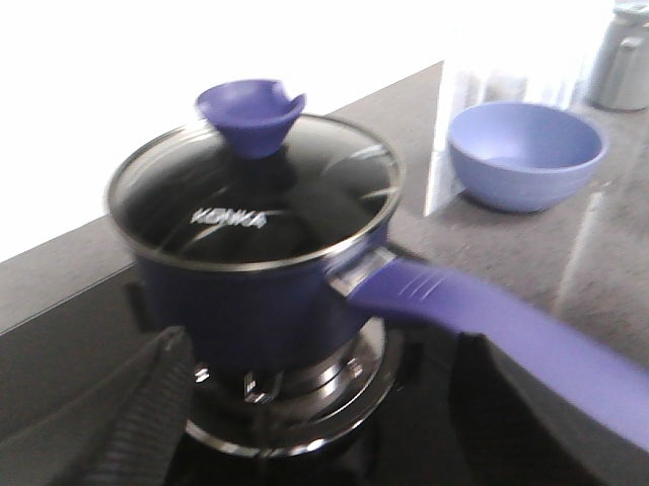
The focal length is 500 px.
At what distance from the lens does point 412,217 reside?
50.7cm

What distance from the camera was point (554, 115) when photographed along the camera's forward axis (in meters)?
0.54

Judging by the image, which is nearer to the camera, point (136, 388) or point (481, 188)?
point (136, 388)

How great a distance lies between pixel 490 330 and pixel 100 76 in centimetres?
41.2

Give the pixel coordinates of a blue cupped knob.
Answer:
(248, 116)

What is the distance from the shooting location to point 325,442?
312 mm

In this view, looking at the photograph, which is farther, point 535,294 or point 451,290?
point 535,294

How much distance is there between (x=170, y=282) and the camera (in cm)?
24.3

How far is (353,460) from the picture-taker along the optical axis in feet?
1.00

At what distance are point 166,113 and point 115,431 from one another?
48.9cm

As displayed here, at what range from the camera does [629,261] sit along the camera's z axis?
44.2 centimetres

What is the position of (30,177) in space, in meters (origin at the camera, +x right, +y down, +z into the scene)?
(-0.264, -0.040, 0.453)

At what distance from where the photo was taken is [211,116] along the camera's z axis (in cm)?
25.7

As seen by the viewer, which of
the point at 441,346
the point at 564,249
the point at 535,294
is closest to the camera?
the point at 441,346

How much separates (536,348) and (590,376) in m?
0.02

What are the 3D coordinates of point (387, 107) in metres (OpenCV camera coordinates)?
(0.089, -0.164, 0.712)

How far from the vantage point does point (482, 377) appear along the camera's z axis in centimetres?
9.6

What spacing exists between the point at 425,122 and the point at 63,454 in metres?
0.65
